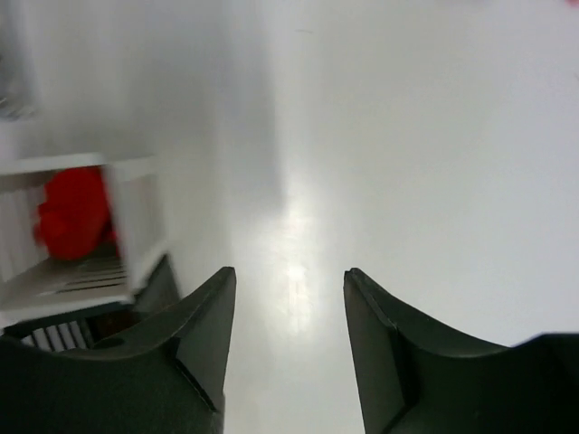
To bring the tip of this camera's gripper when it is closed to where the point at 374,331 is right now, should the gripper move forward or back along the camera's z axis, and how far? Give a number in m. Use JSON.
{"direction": "back", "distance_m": 0.053}

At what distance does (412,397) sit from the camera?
6.7cm

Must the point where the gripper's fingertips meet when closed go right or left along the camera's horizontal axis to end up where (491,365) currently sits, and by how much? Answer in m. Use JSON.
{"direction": "right", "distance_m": 0.027}

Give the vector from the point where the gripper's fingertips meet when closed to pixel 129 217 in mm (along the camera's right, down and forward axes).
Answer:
(-90, -24, 50)

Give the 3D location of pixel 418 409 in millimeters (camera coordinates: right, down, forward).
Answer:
(22, 35, 65)

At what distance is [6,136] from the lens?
0.853 feet

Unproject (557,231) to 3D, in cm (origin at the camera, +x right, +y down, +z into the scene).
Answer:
(26.3, 1.0, 35.4)

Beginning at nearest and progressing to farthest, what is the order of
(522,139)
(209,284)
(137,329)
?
(137,329), (209,284), (522,139)

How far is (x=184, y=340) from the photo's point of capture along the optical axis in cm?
7.7

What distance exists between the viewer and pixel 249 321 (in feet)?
1.068

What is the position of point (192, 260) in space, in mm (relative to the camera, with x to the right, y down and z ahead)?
(-89, 34, 305)

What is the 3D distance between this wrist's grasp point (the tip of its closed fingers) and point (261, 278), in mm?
174

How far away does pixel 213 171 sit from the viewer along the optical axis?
0.292m

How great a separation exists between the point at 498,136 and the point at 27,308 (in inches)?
14.89

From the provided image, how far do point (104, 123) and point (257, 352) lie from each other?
236 millimetres

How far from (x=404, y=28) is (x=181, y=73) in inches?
7.24

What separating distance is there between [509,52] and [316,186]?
207 millimetres

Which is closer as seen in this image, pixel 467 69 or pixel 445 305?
pixel 467 69

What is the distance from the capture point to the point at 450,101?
309mm

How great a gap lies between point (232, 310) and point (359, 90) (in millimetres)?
226

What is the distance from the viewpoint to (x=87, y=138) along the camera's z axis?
27.2 cm

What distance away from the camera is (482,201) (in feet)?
1.098

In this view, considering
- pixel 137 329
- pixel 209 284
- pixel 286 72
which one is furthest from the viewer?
pixel 286 72

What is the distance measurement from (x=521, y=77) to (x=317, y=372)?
333 millimetres

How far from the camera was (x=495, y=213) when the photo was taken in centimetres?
33.9

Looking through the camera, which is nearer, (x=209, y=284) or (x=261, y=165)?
(x=209, y=284)
